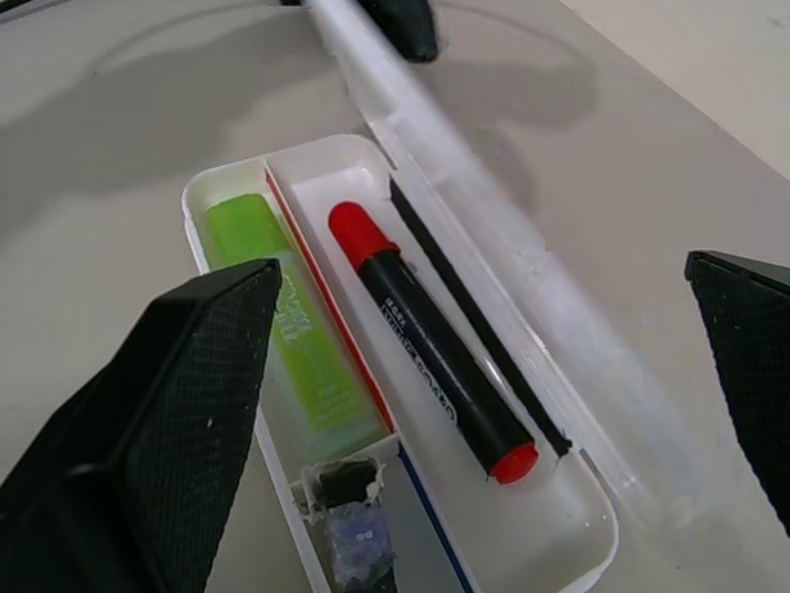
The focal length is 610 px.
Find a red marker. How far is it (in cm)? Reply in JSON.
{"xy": [424, 359], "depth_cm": 21.1}
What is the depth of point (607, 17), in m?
0.408
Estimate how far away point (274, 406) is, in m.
0.203
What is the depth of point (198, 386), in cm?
7.1
